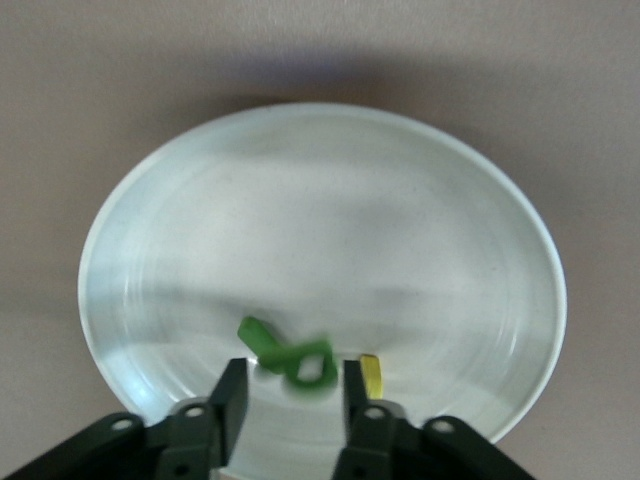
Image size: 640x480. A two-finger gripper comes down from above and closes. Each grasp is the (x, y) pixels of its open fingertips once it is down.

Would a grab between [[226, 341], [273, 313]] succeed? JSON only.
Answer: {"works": true}

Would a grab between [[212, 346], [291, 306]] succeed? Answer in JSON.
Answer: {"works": true}

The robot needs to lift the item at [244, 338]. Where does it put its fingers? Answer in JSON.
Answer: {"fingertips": [[244, 371], [263, 284]]}

